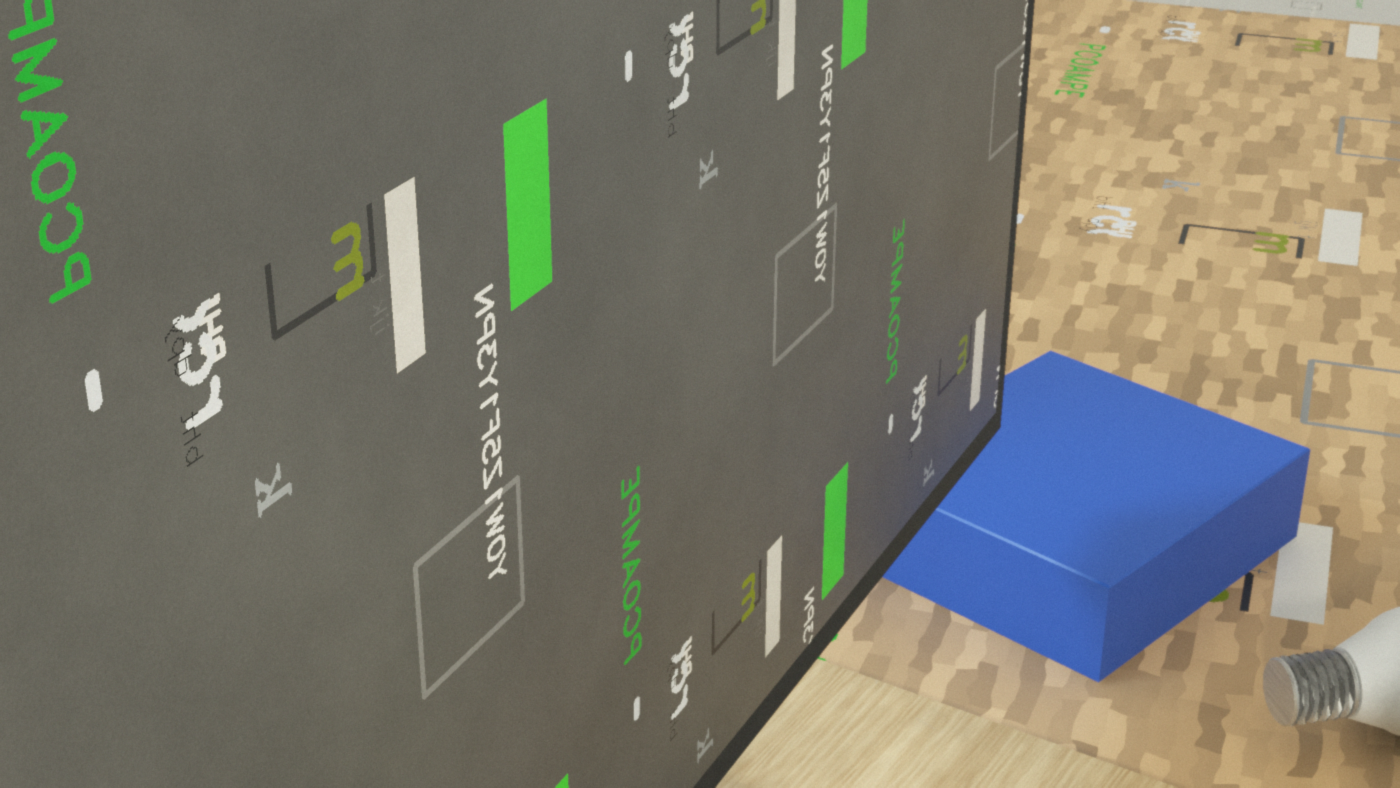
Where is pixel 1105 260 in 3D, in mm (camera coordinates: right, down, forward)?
(224, -74, 1157)

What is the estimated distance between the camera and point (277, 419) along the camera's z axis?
364mm

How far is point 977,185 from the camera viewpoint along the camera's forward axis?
696 millimetres

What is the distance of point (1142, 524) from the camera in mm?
824

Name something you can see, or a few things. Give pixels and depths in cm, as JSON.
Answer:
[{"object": "box", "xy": [1102, 516], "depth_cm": 82.9}]

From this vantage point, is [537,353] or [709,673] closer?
[537,353]

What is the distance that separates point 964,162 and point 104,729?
40.6cm

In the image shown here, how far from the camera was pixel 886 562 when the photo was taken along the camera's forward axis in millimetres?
697

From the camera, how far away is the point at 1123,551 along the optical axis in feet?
2.644

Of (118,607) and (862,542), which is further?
(862,542)

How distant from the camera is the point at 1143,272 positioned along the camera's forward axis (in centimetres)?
114.3

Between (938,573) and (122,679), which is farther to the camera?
(938,573)

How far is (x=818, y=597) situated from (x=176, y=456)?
0.328m

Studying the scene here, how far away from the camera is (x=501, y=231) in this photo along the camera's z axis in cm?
42.0

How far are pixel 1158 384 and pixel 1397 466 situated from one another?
0.404 feet

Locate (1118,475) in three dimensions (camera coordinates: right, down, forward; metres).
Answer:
(0.171, 0.033, 0.858)

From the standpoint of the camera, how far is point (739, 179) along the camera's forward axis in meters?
0.520

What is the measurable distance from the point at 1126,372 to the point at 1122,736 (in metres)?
0.301
